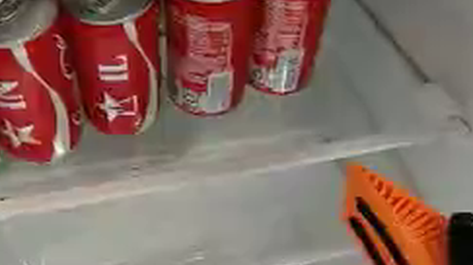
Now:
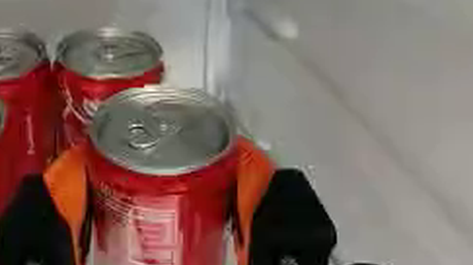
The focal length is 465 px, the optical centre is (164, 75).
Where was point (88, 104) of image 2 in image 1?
out of view
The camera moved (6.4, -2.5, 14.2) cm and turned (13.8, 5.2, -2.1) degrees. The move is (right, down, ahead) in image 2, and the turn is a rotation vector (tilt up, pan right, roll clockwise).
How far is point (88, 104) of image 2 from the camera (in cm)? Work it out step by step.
In image 1: out of view, so can't triangulate
Depth by eye ≈ 22.2 cm
